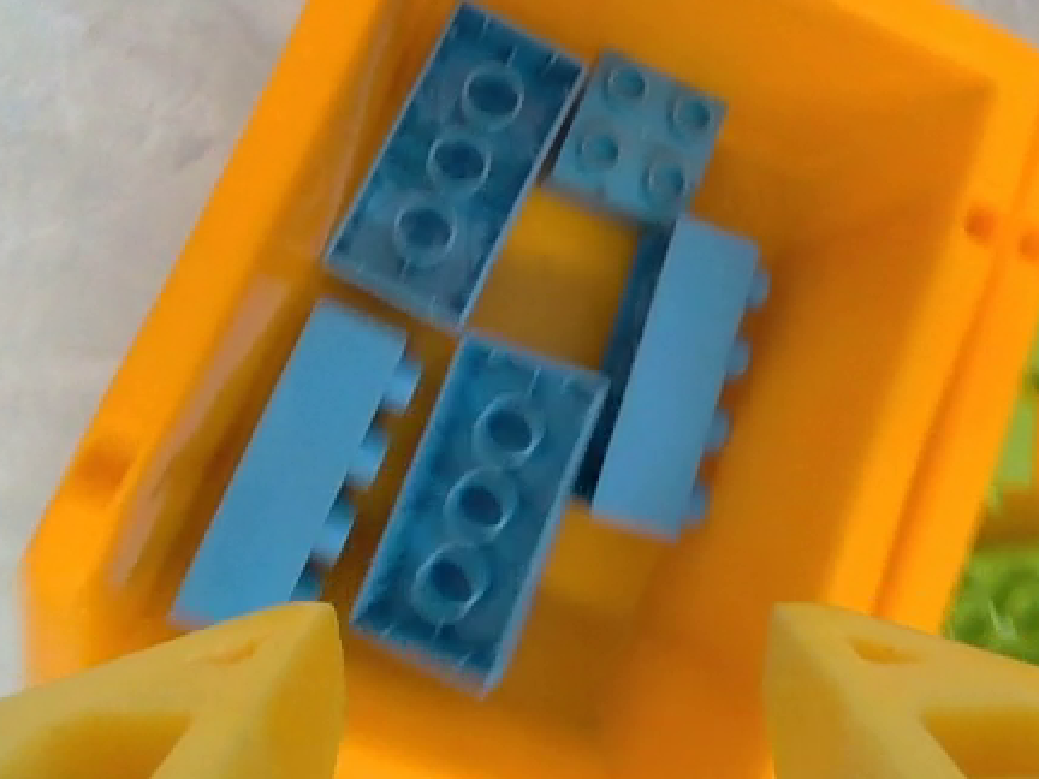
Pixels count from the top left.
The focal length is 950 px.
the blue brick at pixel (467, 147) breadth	3.0 cm
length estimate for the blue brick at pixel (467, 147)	6.4 cm
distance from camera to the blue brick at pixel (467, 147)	19.7 cm
